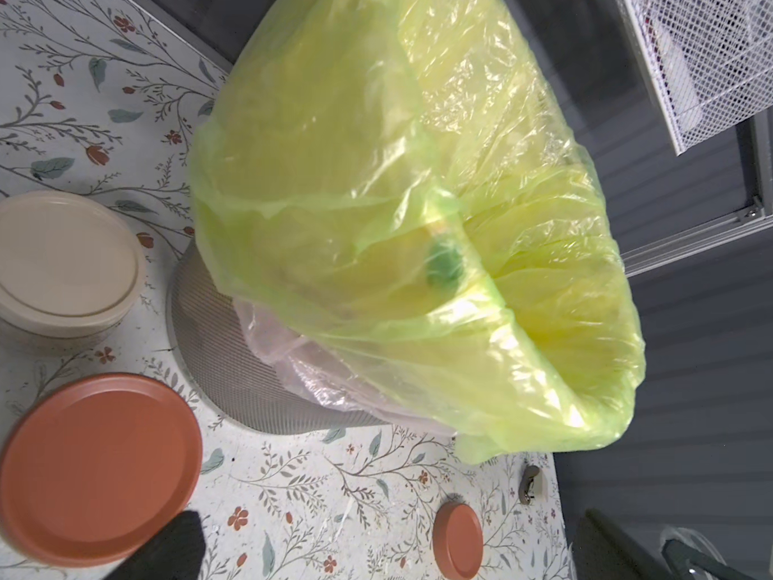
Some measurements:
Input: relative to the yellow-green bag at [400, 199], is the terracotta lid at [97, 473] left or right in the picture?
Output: left
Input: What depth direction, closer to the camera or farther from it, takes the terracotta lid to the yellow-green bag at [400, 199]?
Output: closer
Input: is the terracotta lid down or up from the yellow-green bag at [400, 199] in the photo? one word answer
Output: down
